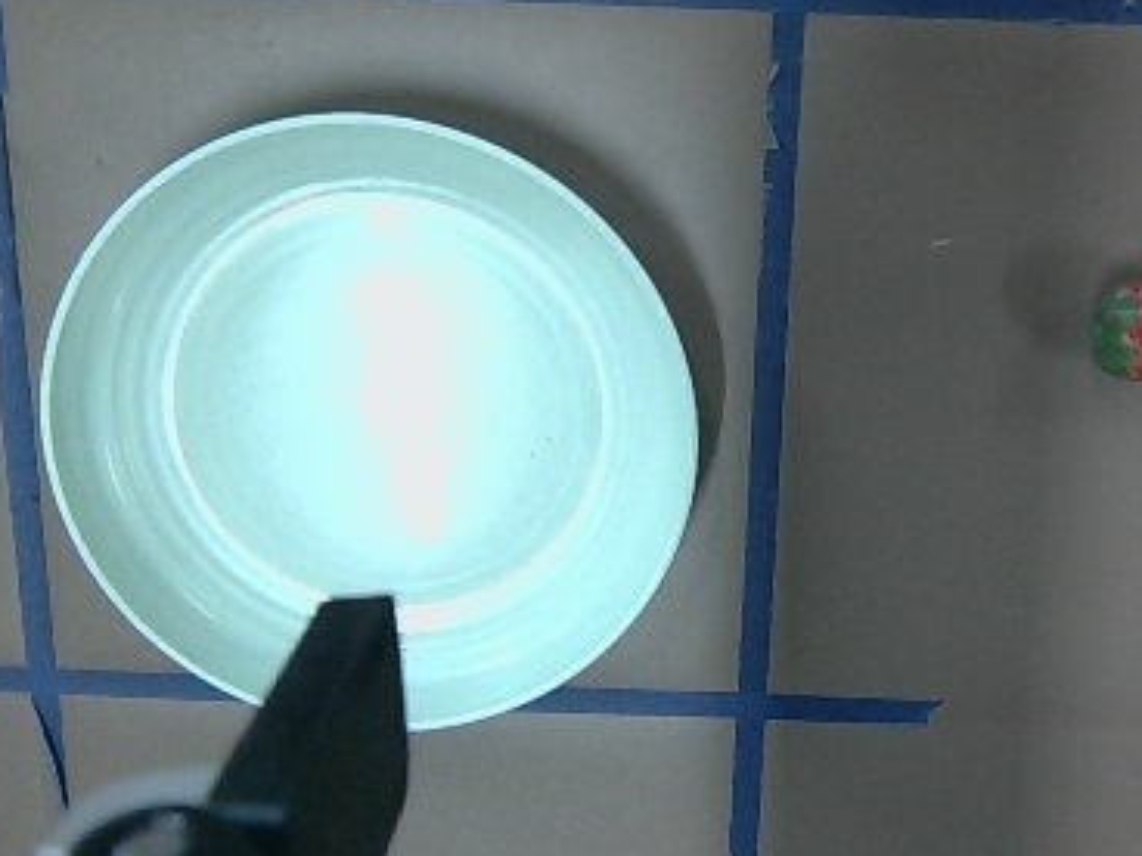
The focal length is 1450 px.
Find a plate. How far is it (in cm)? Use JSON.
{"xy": [370, 417], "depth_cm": 45.6}
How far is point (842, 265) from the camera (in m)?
0.45
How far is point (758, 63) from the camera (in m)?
0.43
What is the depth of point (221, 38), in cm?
43.1
